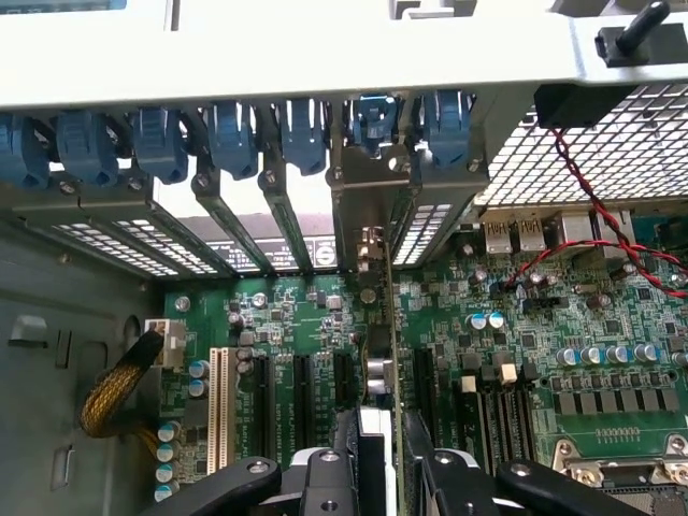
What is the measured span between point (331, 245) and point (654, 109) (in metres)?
0.150

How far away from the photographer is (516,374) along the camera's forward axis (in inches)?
8.28

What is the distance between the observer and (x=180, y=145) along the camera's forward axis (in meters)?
0.120

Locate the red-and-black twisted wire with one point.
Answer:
[574, 168]

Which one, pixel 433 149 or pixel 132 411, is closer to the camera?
pixel 433 149

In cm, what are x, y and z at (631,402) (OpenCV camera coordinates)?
(14.3, 6.9, 20.8)

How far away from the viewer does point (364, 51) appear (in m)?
0.089

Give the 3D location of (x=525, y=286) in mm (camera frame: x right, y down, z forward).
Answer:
(97, 13, 225)

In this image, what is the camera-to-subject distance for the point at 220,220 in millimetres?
145

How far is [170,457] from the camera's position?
0.662ft

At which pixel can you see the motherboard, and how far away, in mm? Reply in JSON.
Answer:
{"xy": [601, 313], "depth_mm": 225}

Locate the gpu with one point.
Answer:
(380, 359)

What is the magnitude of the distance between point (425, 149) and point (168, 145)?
74 millimetres

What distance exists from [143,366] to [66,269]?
1.87 inches

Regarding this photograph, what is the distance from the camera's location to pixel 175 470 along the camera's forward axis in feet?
0.667

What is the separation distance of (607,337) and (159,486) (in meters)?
0.238

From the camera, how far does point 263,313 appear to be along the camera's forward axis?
0.226 metres

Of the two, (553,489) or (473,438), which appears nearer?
(553,489)

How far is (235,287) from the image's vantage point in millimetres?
229

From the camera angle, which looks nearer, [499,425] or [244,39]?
[244,39]
